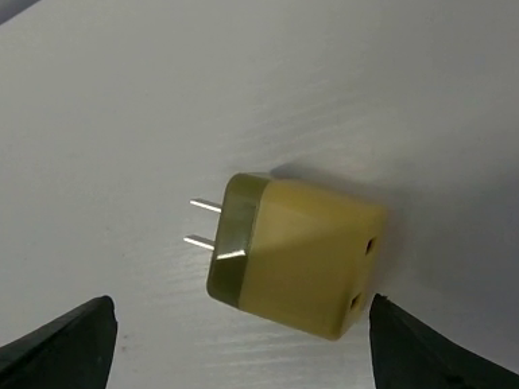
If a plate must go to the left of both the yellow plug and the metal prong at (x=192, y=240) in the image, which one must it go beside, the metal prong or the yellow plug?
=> The metal prong.
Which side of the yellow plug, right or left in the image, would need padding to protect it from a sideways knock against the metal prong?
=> Left.
